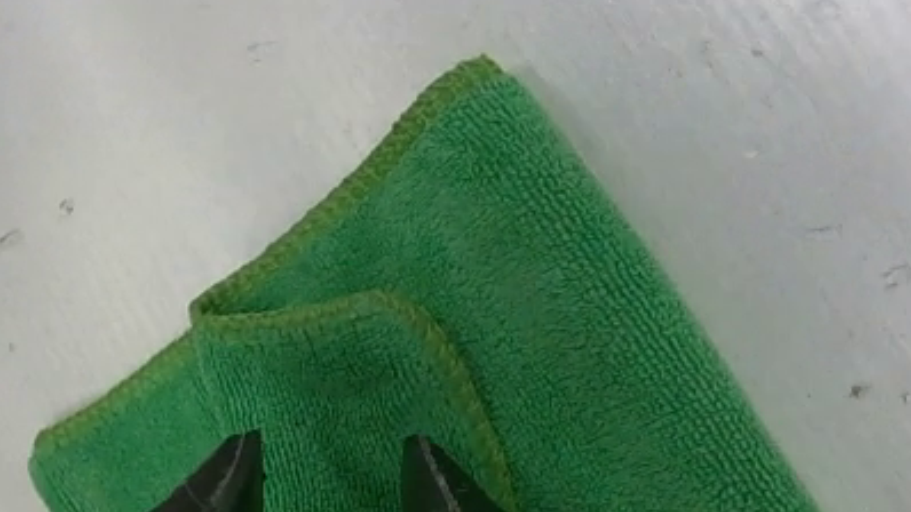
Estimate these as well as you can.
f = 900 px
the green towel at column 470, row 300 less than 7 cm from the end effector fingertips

yes

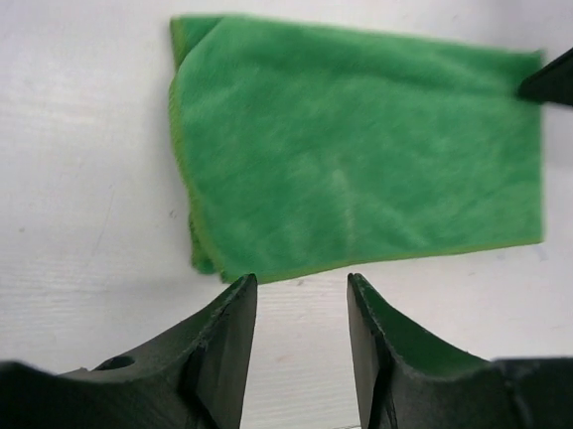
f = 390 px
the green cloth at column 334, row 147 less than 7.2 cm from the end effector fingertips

no

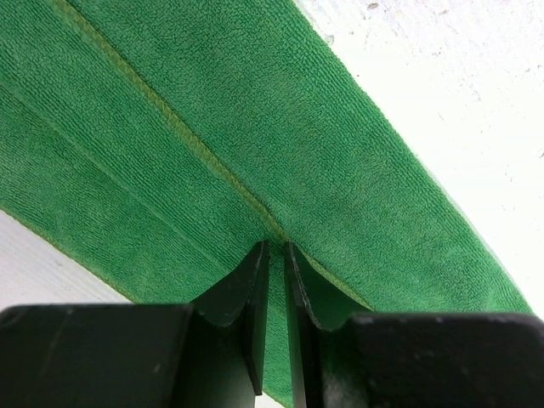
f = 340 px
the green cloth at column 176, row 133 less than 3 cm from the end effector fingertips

no

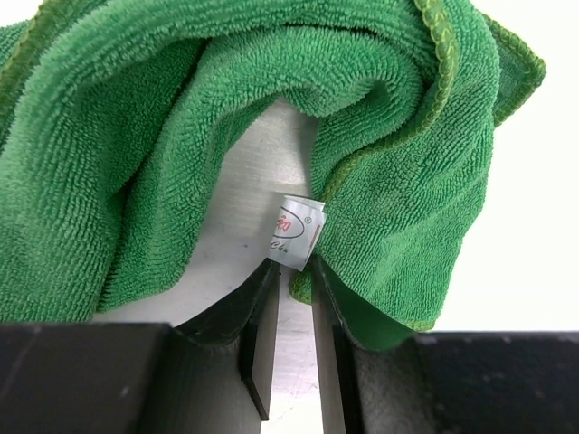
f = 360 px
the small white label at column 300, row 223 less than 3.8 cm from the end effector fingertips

yes

